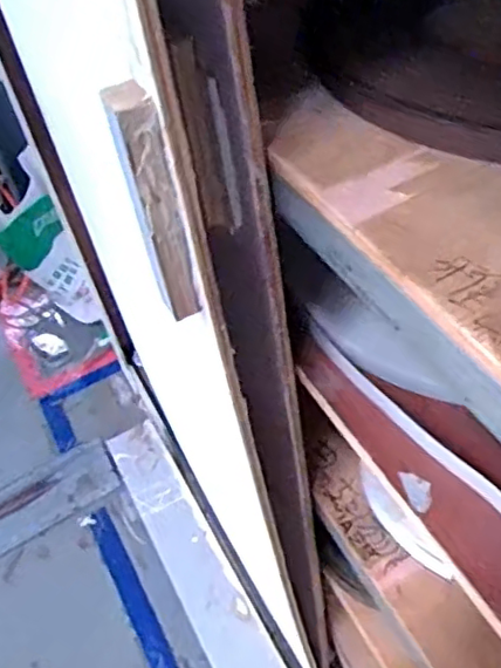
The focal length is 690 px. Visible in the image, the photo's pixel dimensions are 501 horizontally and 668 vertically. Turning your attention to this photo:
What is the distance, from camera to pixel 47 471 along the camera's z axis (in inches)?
66.77

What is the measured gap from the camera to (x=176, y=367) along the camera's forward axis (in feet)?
4.705

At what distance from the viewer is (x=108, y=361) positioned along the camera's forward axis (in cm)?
190.5

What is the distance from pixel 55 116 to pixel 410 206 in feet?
2.489

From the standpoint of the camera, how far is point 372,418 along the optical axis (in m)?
0.559

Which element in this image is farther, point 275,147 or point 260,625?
point 260,625

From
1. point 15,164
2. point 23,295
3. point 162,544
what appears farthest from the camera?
point 23,295

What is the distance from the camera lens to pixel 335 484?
30.09 inches

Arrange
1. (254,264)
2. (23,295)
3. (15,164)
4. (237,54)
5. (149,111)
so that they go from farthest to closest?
(23,295), (15,164), (254,264), (237,54), (149,111)

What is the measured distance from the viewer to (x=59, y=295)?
2.014 metres

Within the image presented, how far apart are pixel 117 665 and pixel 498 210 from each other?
1.344m

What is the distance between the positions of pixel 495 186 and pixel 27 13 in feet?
2.276

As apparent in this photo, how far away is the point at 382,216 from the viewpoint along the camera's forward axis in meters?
0.376

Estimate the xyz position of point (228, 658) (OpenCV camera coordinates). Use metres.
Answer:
(-0.034, 0.549, 1.229)

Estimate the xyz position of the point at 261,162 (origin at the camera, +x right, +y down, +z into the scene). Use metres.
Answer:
(0.007, -0.110, 0.431)

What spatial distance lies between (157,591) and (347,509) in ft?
2.857

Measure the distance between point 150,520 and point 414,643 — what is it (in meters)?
0.824

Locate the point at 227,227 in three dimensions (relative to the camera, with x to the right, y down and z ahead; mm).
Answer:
(-17, -79, 506)

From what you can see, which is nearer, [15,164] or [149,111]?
[149,111]

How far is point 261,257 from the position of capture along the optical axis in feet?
1.600

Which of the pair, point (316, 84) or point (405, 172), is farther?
point (316, 84)

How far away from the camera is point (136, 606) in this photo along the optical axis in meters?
1.488

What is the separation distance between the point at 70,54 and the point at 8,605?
1.147 m
